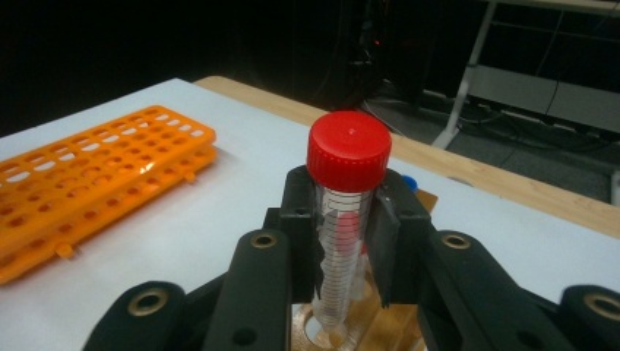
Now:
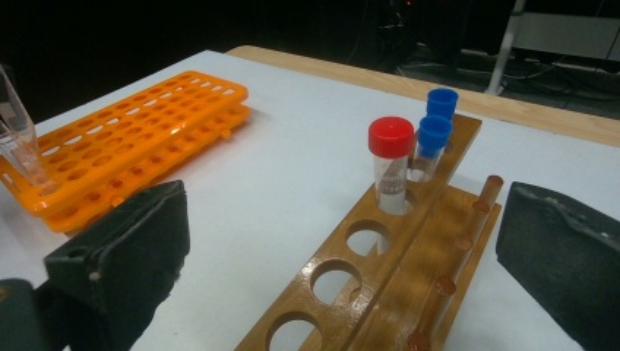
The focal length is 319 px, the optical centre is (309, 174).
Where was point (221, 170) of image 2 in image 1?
[182, 216]
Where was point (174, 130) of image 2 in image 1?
[136, 173]
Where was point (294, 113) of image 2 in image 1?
[261, 157]
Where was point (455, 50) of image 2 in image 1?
[418, 90]
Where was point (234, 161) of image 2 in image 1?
[197, 206]
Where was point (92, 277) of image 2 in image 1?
out of view
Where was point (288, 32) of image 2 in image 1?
[261, 59]
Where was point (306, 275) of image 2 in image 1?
out of view
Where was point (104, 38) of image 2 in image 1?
[65, 48]
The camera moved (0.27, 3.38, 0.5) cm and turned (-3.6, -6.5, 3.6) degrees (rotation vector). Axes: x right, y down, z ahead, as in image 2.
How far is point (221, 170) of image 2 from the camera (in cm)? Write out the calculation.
In image 1: (182, 216)
Lens distortion: small
Corrected for the turn = (182, 216) rotated by (3.6, 6.5, -3.6) degrees = (225, 201)
Parallax in y = 201 - 170 = 31 px
Pixels from centre = 201 - 174 = 27 px
Depth = (focal length * move down - pixels from centre * move ahead) / parallax = (319 * 3.38 - 27 * 0.5) / 31 = (1078.22 - 13.5) / 31 = 1064.72 / 31 = 34.3 cm
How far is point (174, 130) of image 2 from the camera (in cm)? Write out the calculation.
In image 1: (136, 173)
Lens distortion: small
Corrected for the turn = (136, 173) rotated by (3.6, 6.5, -3.6) degrees = (180, 163)
Parallax in y = 163 - 130 = 33 px
Pixels from centre = 163 - 174 = -11 px
Depth = (focal length * move down - pixels from centre * move ahead) / parallax = (319 * 3.38 - (-11) * 0.5) / 33 = (1078.22 - (-5.5)) / 33 = 1083.72 / 33 = 32.8 cm
